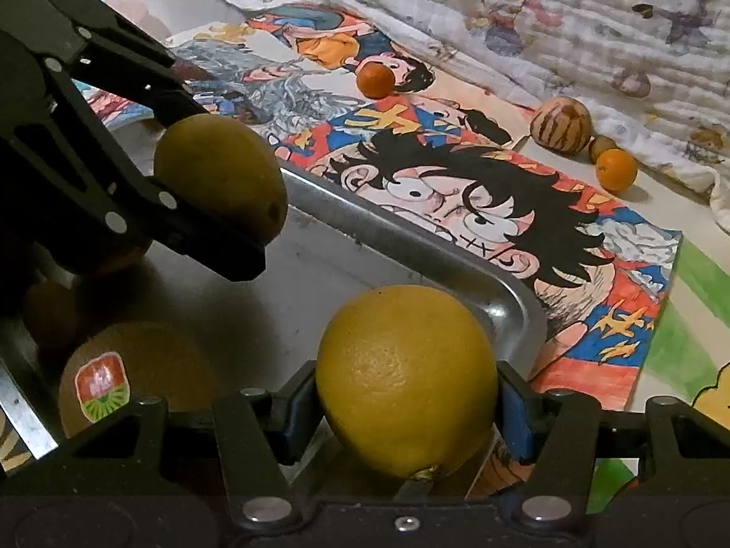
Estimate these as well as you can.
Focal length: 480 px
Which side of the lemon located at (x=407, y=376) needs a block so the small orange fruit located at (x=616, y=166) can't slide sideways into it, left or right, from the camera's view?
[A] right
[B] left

A

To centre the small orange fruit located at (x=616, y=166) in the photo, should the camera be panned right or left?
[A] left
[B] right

B

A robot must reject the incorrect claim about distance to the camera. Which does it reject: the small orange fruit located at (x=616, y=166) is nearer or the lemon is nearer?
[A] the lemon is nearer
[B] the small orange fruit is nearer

B

